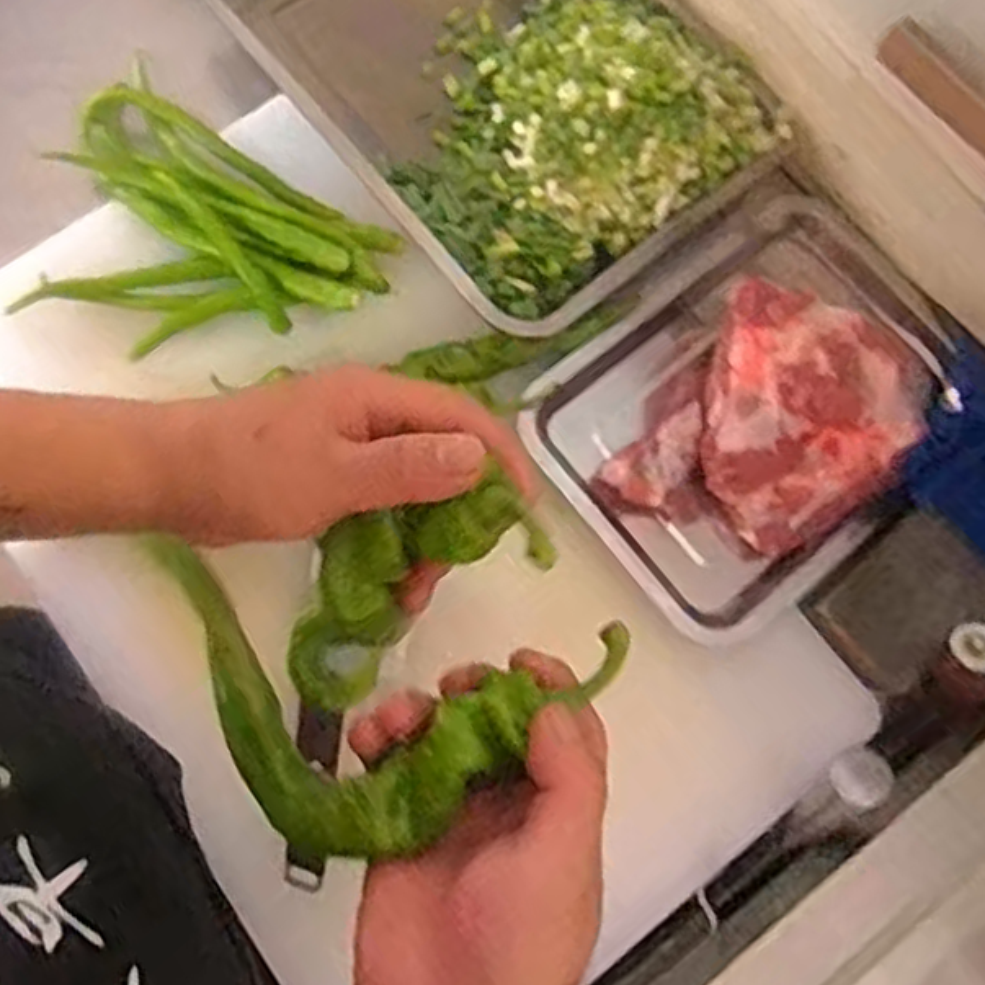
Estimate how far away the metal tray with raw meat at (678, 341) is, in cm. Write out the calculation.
Endpoints: (606, 548), (914, 286)
Physical span ≈ 27.2 cm
Span in the image = √((914 - 606)² + (548 - 286)²) = 404 px
Focal length ≈ 1000 px
Distance from the camera = focal length × physical span / span in the image = 1000 × 27.2 / 404 = 67.3 cm
